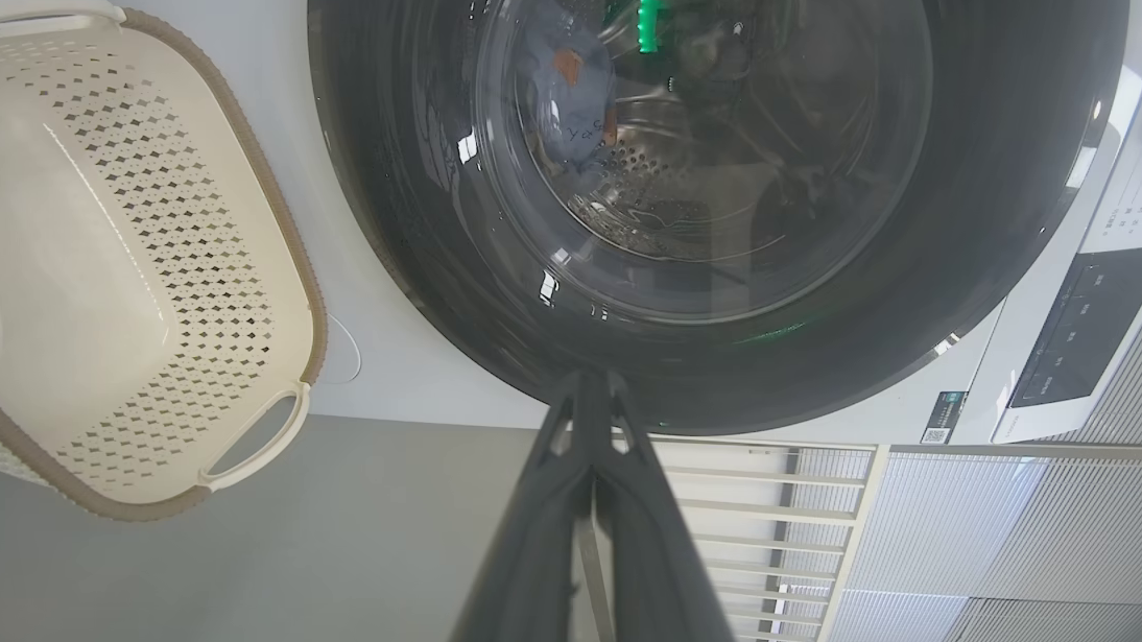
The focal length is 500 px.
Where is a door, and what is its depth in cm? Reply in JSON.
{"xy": [409, 192], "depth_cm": 34.0}
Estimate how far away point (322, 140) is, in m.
0.37
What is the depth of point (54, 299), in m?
0.35
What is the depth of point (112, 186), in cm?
37.7
